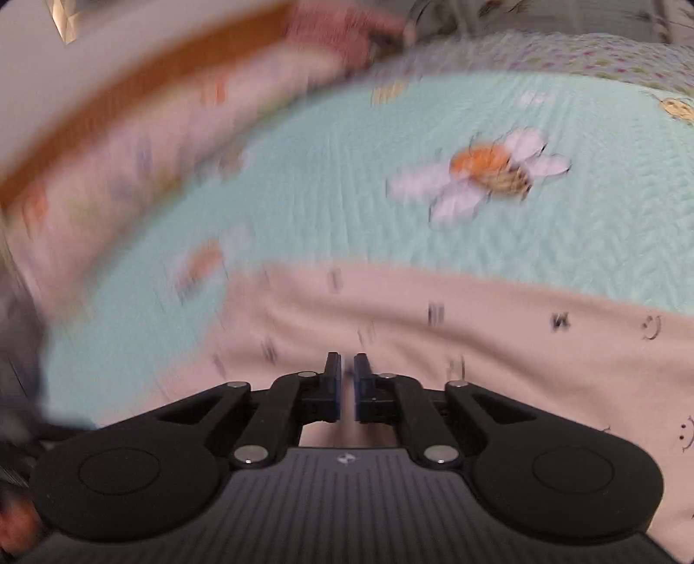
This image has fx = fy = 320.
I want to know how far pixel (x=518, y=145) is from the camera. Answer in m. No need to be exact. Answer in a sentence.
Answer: From the viewpoint of this photo, pixel (x=518, y=145) is 0.32 m away.
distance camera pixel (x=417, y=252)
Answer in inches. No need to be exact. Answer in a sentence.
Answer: From where the picture was taken, pixel (x=417, y=252) is about 10 in away.
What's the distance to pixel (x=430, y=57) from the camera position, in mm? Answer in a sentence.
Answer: Relative to the camera, pixel (x=430, y=57) sits at a depth of 888 mm.
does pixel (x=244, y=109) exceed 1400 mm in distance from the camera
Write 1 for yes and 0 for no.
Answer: 0
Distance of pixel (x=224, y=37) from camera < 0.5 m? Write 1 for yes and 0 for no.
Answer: 0
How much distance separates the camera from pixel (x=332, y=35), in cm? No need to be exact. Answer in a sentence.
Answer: In this image, the depth of pixel (x=332, y=35) is roughly 86 cm.
